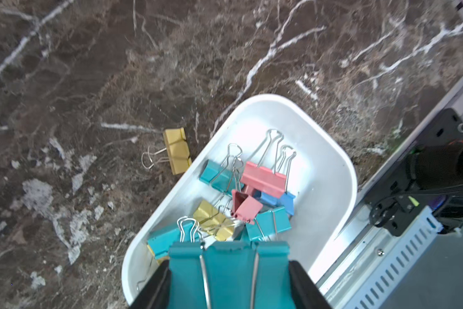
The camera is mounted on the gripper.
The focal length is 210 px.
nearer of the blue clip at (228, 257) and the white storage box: The blue clip.
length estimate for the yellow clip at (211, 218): 5.1 centimetres.
